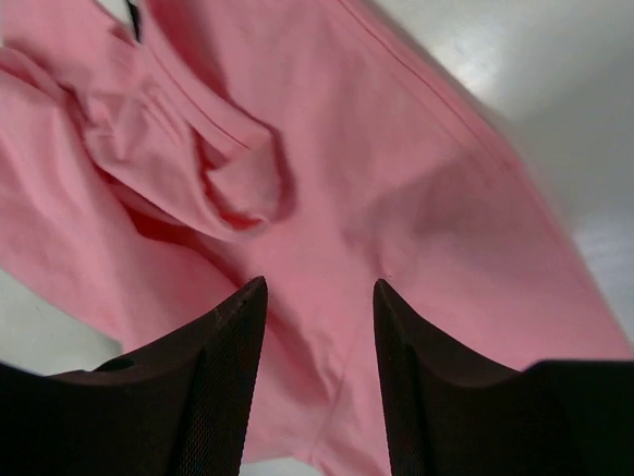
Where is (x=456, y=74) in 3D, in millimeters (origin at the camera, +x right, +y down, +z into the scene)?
(46, -54, 138)

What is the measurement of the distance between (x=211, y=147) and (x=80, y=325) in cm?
30.8

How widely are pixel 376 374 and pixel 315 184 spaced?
0.10 metres

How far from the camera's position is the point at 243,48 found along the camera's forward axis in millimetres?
179

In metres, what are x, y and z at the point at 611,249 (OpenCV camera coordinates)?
(0.096, 0.004, 0.134)

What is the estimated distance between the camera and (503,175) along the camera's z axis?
143 mm

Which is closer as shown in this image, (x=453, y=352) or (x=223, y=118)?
(x=453, y=352)

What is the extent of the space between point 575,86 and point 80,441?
0.470ft

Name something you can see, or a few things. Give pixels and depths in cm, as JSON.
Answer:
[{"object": "wrinkled cloth", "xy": [337, 171], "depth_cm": 17.8}]

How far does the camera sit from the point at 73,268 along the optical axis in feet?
0.93

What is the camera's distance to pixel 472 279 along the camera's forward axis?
0.17m

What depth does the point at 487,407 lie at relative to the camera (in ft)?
0.15

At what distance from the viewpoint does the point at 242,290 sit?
0.439 ft

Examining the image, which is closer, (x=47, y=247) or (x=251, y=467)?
(x=47, y=247)

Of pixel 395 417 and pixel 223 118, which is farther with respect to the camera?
pixel 223 118

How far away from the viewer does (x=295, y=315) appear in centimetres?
23.2

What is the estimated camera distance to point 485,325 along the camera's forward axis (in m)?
0.17
